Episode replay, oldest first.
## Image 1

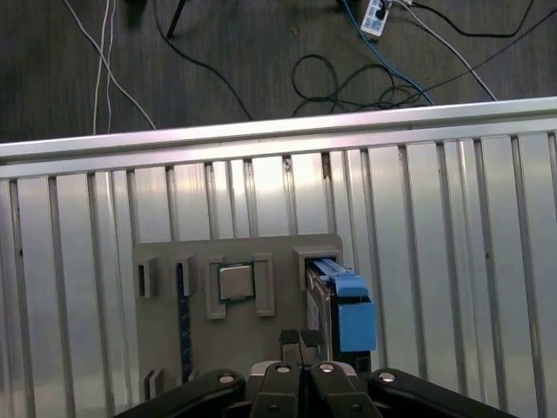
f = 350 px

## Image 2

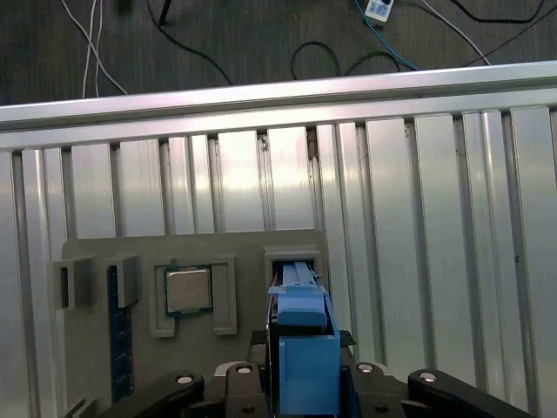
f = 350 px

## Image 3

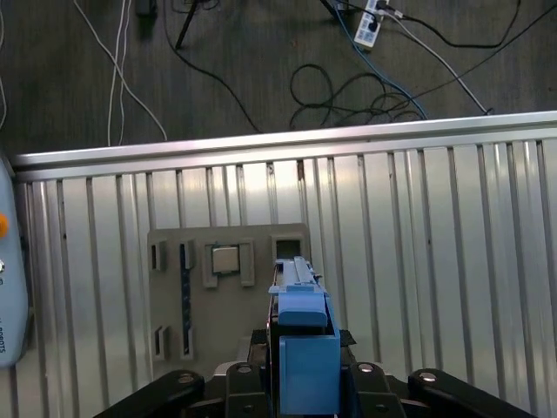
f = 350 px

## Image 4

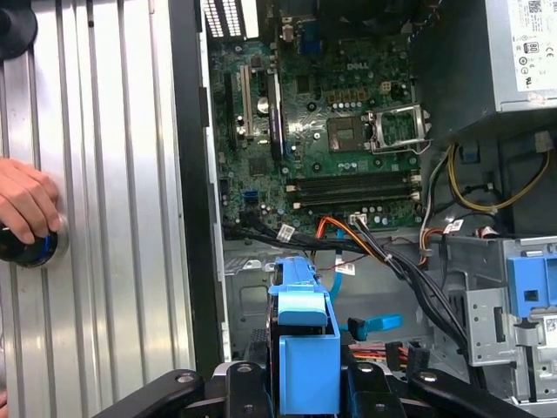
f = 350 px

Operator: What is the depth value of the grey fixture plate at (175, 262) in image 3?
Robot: 44.2 centimeters.
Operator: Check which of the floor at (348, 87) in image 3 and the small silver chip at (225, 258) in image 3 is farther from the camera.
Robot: The floor.
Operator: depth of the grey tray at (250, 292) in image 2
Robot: 26.5 centimeters.
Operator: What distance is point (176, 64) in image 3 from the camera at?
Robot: 130.9 centimeters.
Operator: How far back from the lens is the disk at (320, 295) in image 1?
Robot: 22.0 centimeters.
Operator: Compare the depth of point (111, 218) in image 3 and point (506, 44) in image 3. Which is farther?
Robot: Point (506, 44) in image 3.
